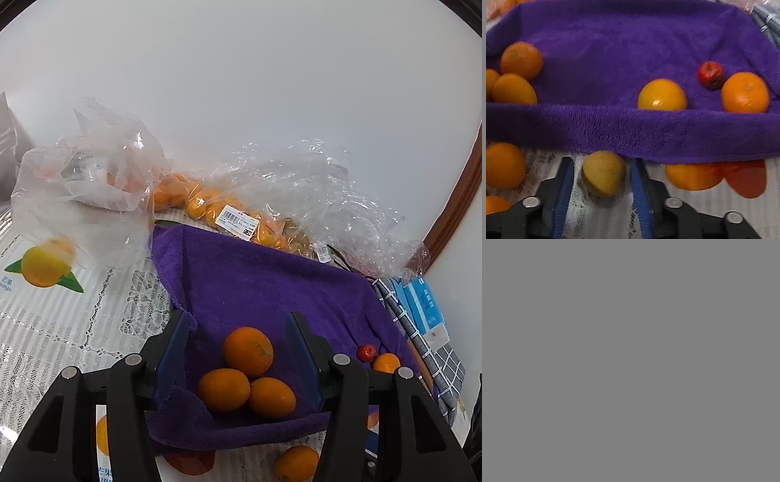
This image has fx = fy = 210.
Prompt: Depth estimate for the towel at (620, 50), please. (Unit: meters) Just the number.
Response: 0.206

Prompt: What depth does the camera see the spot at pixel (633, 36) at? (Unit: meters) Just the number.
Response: 0.227

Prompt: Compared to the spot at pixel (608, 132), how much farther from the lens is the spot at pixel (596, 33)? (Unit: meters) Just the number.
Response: 0.106

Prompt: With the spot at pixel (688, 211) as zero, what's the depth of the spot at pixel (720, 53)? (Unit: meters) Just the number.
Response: 0.135

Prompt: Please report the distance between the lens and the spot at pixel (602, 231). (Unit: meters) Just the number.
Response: 0.109

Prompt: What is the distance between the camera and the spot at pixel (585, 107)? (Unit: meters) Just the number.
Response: 0.117

